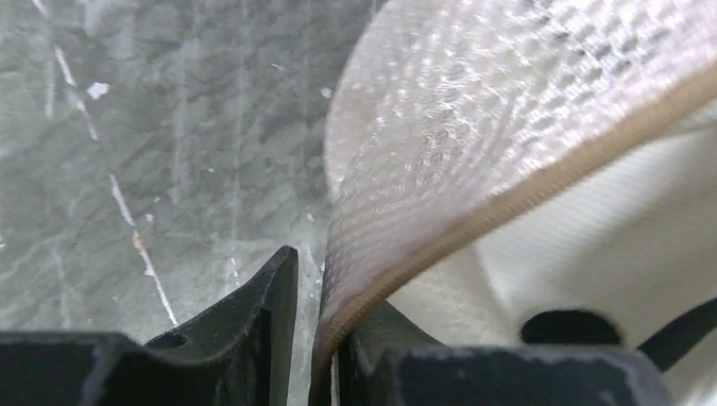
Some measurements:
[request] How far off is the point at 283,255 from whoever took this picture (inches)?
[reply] approximately 5.3 in
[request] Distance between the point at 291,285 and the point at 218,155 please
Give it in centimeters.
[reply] approximately 11.3 cm
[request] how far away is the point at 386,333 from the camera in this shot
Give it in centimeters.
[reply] approximately 8.0 cm
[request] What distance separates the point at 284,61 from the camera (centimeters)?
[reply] approximately 23.6 cm
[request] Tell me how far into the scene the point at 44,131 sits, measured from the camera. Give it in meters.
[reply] approximately 0.185 m
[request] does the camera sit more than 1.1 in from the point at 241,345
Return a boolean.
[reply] true
